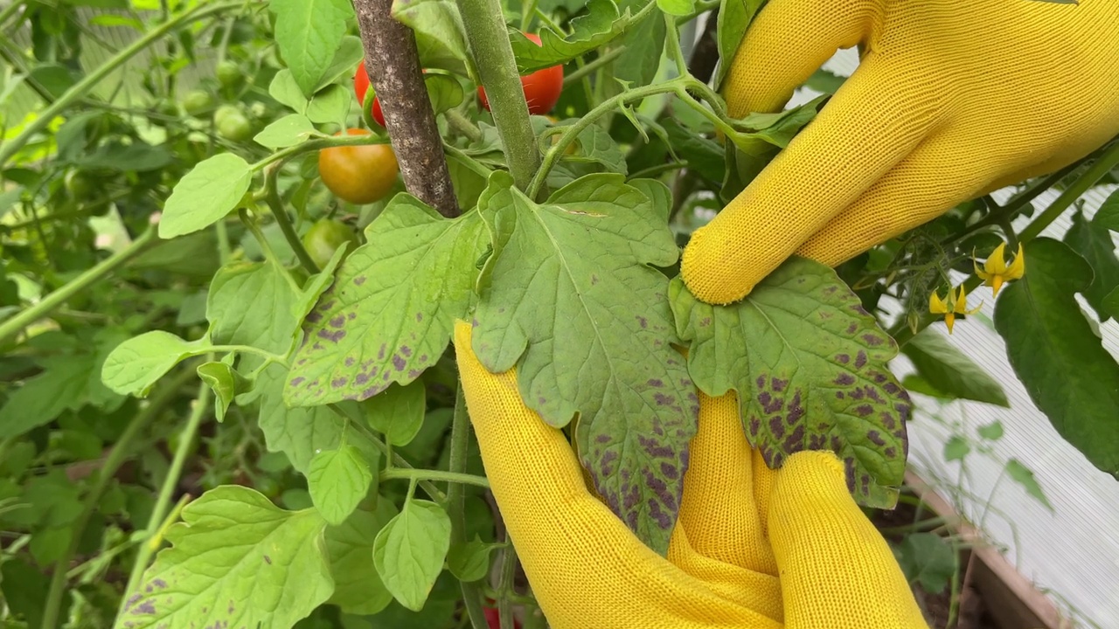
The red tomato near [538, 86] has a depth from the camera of 35 cm.
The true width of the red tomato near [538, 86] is 4 cm.
